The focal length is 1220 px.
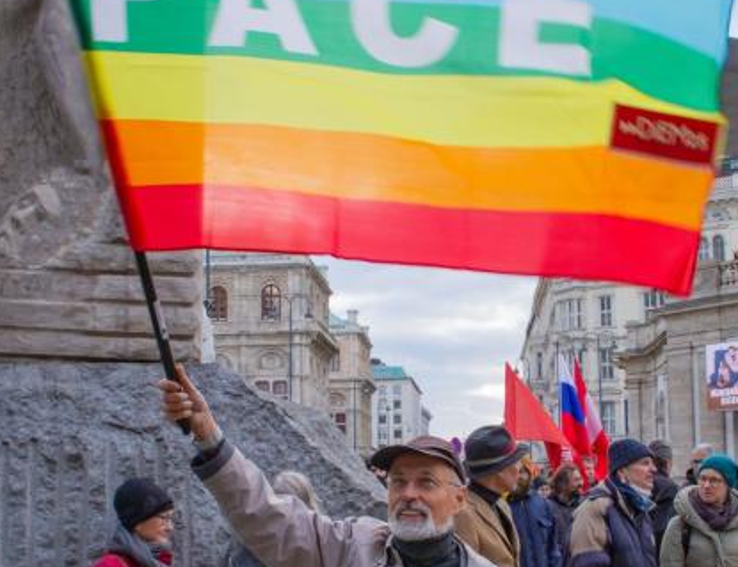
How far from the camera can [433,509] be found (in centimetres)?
317

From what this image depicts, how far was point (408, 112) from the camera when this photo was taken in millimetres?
2988

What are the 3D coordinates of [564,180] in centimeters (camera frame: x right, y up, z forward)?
(48, 25, 305)

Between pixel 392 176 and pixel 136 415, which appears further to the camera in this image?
pixel 136 415

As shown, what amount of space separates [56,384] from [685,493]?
3.84 m

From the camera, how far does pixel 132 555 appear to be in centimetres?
412

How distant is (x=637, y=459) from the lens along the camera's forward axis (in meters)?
6.20

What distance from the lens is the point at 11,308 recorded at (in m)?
4.75

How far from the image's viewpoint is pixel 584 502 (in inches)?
249

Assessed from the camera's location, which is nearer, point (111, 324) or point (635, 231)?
point (635, 231)

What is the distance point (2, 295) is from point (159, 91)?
2303mm

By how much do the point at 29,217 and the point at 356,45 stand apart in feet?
7.81

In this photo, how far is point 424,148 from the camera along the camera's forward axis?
9.78 ft

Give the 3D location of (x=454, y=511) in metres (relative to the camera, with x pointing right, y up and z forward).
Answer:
(0.23, -0.61, 3.24)

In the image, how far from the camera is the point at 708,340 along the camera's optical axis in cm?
3518

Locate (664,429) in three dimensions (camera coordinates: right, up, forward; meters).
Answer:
(11.41, -5.65, 47.43)

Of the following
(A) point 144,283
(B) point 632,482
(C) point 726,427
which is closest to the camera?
(A) point 144,283

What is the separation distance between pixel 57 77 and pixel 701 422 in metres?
32.1

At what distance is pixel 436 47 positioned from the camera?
3.02 meters

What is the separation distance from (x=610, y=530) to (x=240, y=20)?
4090 mm

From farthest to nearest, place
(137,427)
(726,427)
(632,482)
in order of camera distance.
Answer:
(726,427) > (632,482) > (137,427)

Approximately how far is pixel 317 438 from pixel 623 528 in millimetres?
2007

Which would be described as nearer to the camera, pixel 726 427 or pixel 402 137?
pixel 402 137
